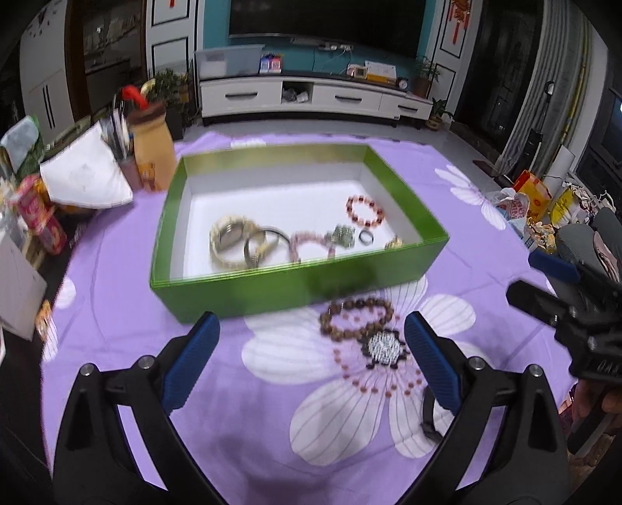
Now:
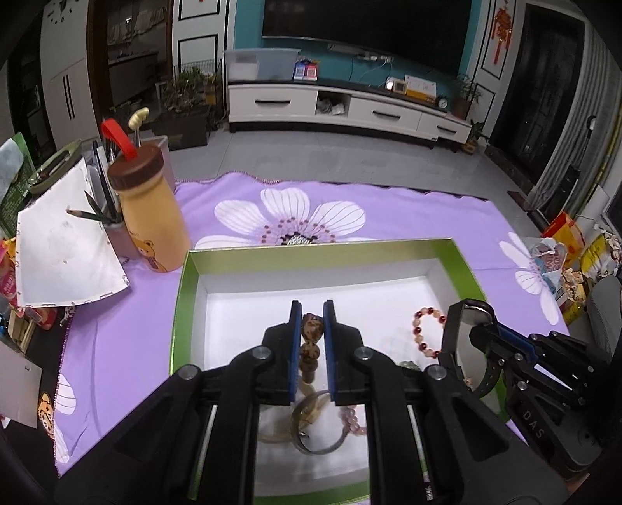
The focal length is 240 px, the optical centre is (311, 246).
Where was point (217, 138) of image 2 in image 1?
[192, 132]
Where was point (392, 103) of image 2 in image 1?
[353, 87]
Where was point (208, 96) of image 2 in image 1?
[181, 95]
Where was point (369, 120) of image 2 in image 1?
[332, 104]
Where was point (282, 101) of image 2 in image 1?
[249, 93]
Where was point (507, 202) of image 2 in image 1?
[472, 170]
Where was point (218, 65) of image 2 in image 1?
[189, 66]
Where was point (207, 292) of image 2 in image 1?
[192, 193]
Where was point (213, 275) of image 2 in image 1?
[197, 176]
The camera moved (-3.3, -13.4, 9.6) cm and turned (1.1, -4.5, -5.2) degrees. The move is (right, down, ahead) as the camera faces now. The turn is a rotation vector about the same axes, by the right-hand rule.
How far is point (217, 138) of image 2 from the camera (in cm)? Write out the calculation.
In image 1: (192, 132)
Lens distortion: too large to triangulate
Depth ≈ 146.3 cm
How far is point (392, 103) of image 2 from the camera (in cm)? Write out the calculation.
In image 1: (353, 87)
Lens distortion: too large to triangulate
Depth ≈ 146.0 cm
